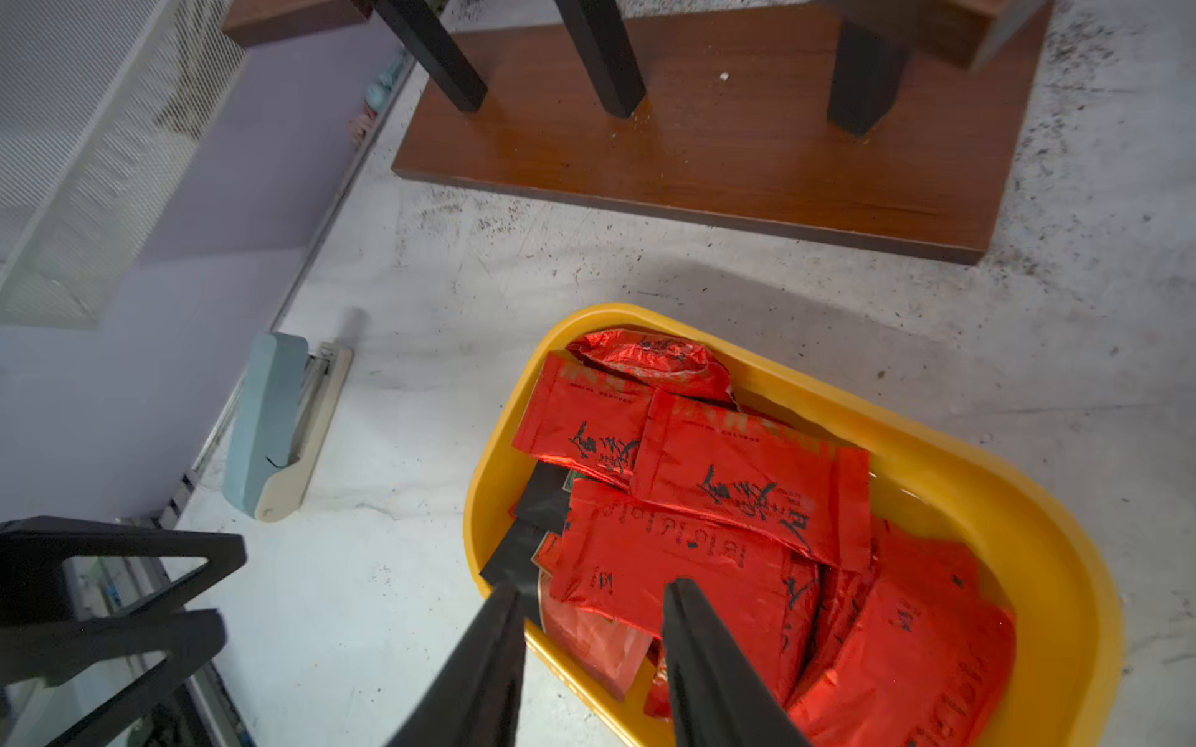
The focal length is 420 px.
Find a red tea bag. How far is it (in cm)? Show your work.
Pixel: (729, 468)
Edge pixels: (745, 528), (778, 424)
Span in pixels = √((778 - 745)² + (528 - 424)²) = 109 px
Real span ≈ 5.1 cm
Distance = focal length × real span / span in pixels = 420 × 5.1 / 109 = 19.7 cm
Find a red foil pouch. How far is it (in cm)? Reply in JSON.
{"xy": [915, 678], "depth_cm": 15.9}
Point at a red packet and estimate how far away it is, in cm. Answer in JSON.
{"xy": [674, 364], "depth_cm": 20.4}
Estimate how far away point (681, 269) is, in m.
0.29
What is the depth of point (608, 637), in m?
0.20
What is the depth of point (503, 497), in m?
0.25
